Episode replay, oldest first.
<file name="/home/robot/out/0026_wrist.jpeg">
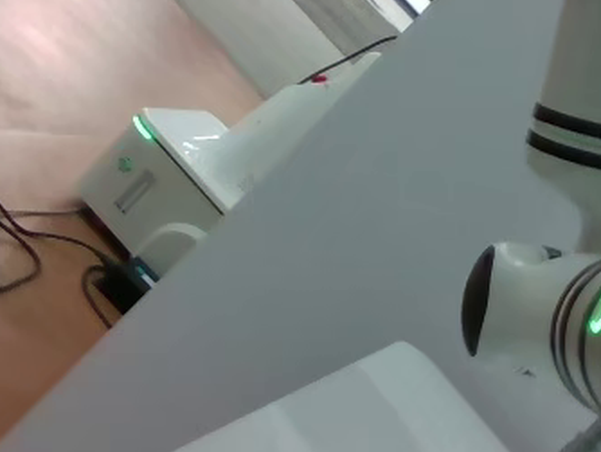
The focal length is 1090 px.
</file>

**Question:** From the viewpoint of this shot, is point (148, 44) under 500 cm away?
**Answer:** yes

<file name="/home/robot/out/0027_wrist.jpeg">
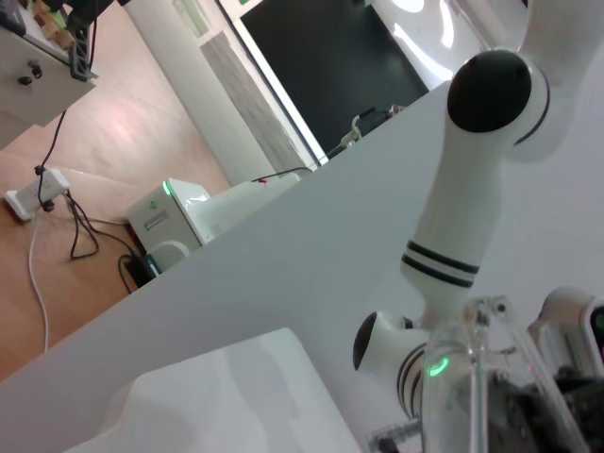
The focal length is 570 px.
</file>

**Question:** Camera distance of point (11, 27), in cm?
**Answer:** approximately 103.1 cm

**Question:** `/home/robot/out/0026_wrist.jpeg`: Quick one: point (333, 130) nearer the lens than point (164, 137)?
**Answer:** yes

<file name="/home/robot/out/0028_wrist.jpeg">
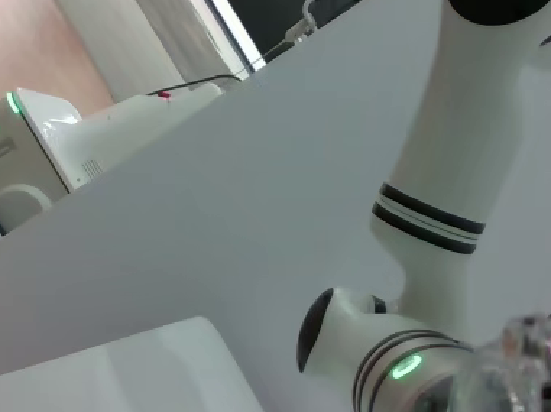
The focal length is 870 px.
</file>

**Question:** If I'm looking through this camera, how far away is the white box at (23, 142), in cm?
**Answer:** approximately 206.5 cm

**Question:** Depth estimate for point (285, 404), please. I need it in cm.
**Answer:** approximately 77.4 cm

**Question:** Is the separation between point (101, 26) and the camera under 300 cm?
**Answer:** no

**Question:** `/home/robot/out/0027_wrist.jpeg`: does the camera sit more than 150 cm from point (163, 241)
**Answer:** yes

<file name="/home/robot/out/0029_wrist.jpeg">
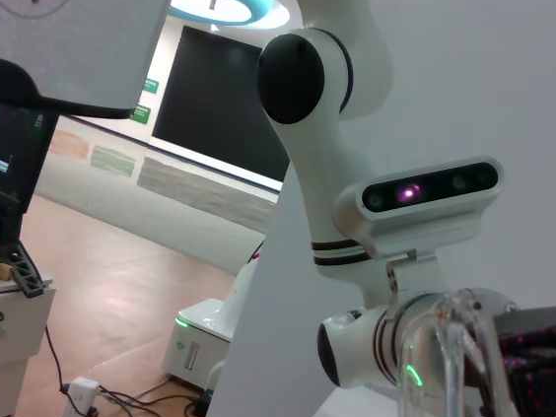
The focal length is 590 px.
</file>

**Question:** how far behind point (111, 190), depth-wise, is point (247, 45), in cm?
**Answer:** approximately 127.8 cm

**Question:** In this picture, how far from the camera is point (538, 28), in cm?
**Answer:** approximately 66.1 cm

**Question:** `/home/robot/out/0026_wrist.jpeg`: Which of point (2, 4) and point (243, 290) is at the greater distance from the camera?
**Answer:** point (2, 4)

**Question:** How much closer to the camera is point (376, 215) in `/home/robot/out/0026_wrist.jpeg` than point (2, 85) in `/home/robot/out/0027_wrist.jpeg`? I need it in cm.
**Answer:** 36.5 cm

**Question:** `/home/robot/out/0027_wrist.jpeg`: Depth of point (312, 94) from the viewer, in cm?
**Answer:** approximately 563.1 cm

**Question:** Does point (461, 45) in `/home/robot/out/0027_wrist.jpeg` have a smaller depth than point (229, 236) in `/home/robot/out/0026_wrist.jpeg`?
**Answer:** no

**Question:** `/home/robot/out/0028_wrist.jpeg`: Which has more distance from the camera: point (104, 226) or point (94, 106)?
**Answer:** point (94, 106)

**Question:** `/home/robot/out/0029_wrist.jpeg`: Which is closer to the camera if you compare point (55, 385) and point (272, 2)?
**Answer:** point (55, 385)

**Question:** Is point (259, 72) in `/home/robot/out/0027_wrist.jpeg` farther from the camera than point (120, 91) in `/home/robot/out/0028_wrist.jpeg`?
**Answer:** yes

